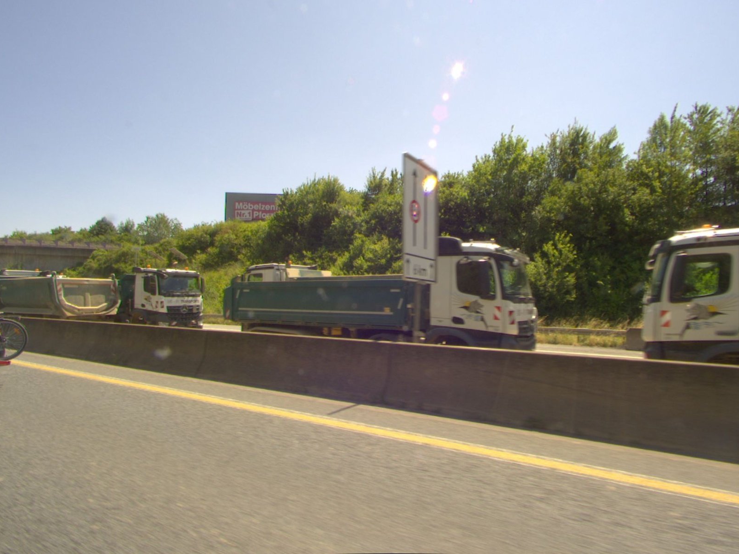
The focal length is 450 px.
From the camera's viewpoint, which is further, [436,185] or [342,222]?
[342,222]

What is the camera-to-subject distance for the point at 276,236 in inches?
1981

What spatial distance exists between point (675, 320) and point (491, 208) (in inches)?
1084

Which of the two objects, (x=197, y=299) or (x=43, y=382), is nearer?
(x=43, y=382)

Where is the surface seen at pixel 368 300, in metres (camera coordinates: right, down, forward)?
(-0.01, 0.55, 11.15)

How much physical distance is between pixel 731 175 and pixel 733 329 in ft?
87.9

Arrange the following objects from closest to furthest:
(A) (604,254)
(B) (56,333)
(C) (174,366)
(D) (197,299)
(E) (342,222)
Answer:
(C) (174,366), (B) (56,333), (D) (197,299), (A) (604,254), (E) (342,222)

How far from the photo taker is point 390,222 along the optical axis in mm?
40528

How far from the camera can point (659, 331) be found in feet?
26.1

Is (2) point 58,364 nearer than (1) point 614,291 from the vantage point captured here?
Yes

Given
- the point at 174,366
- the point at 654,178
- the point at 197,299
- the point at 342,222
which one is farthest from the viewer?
the point at 342,222

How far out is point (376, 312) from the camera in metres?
11.0

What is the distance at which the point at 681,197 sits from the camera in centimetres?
3008

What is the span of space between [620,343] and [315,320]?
1561 cm

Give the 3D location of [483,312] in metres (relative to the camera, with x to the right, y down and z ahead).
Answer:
(2.46, 0.73, 9.66)

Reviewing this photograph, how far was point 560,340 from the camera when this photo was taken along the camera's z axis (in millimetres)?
21621

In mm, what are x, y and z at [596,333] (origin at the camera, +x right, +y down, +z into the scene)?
(10725, 2542, 20855)

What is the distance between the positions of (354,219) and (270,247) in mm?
10525

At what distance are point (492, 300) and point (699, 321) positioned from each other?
368 centimetres

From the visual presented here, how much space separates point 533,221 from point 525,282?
22045 millimetres

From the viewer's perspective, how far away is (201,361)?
8481mm

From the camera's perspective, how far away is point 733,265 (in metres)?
7.30

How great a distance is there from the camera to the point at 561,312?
2571 centimetres
